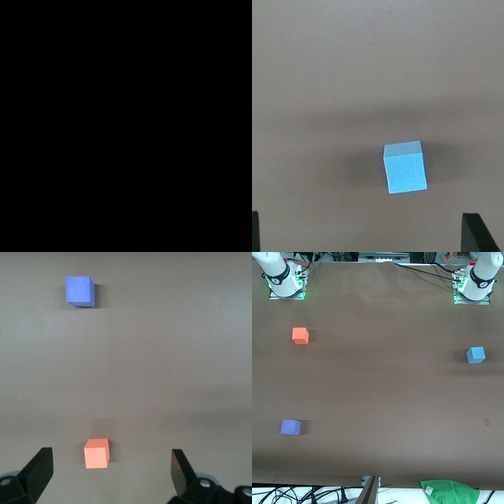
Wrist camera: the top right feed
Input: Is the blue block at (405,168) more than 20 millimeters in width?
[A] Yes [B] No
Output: A
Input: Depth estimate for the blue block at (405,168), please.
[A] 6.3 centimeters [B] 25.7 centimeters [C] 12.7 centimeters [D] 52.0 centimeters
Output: D
